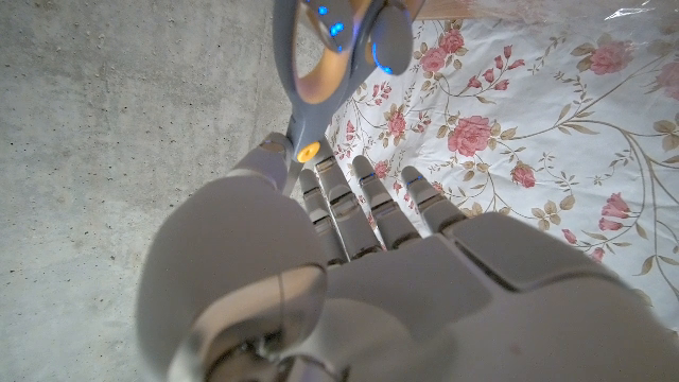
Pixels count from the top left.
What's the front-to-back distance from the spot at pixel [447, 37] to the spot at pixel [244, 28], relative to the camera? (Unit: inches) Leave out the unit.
5.3
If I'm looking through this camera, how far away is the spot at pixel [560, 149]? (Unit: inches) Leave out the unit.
16.2
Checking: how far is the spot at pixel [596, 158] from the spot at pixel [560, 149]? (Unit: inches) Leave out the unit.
1.8
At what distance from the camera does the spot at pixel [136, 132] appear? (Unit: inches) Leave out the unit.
23.5
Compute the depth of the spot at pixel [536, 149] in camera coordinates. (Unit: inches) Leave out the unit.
17.1
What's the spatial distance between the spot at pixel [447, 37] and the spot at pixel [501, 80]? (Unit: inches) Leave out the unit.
6.2
